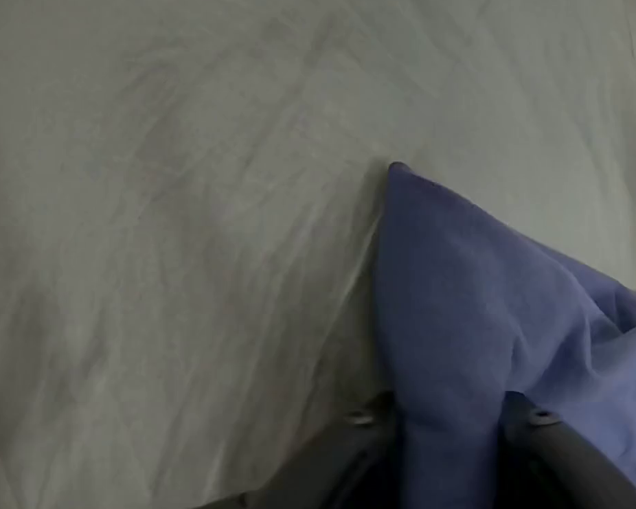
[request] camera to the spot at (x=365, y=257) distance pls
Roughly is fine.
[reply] It's roughly 11 cm from the lens.
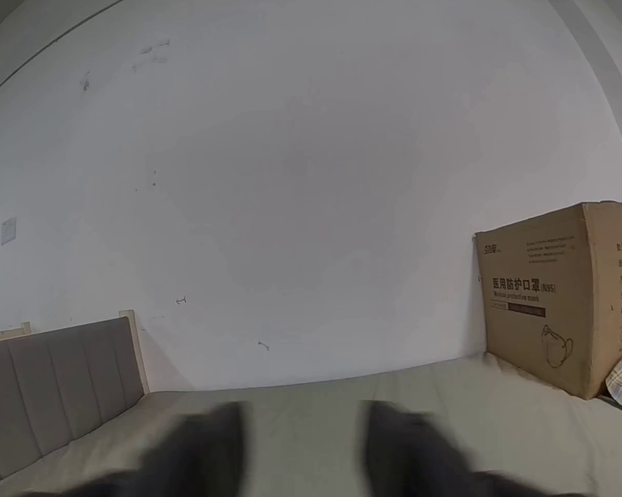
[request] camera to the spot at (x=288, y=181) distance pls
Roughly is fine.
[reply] It's roughly 118 cm from the lens.
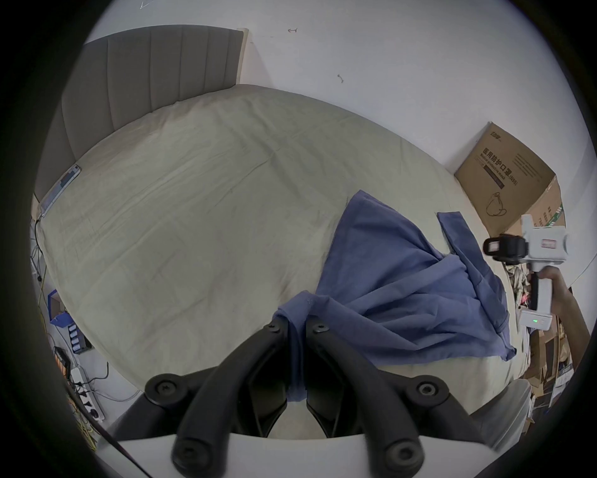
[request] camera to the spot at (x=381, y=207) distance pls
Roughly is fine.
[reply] It's roughly 27 cm from the lens.
